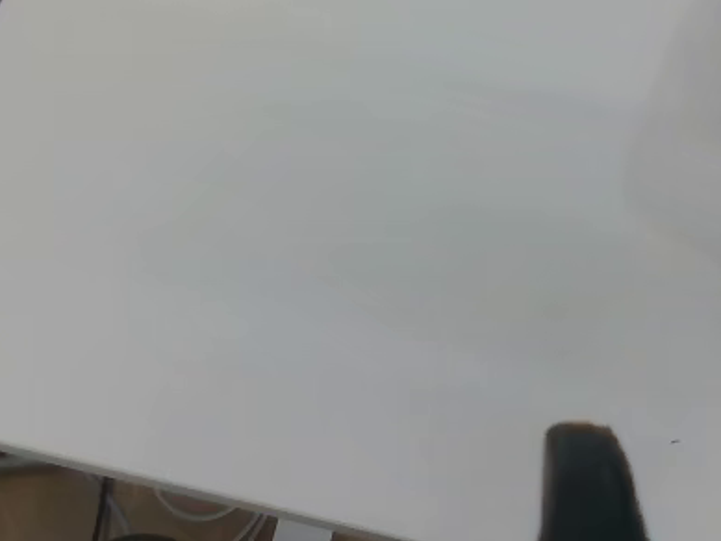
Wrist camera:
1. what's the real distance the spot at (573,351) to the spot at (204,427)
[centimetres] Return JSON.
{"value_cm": 15.6}
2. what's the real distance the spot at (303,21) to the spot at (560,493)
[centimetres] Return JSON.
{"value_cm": 47.0}
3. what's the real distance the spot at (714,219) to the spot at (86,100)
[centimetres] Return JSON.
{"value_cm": 29.3}
